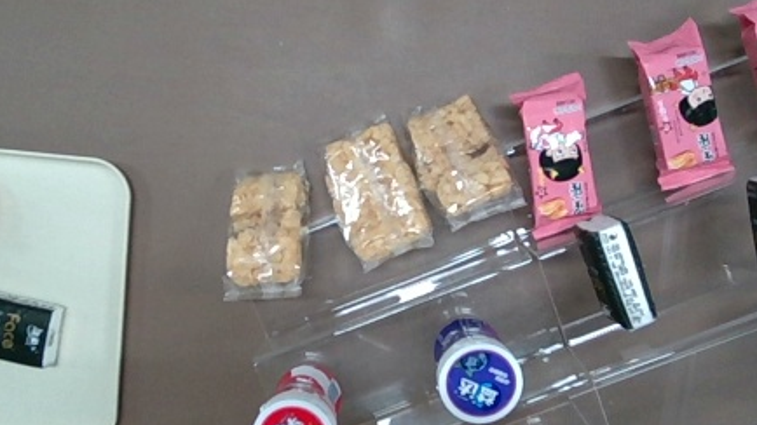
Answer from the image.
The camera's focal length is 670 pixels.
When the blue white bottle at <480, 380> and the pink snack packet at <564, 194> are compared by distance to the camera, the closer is the blue white bottle.
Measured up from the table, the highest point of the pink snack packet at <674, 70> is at 2.6 inches.
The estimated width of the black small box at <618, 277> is 1.4 inches.
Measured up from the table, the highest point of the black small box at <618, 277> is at 5.6 inches.
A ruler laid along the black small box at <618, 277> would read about 3.3 inches.
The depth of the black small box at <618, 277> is 18.0 inches.
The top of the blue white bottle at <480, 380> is 6.7 inches above the table.
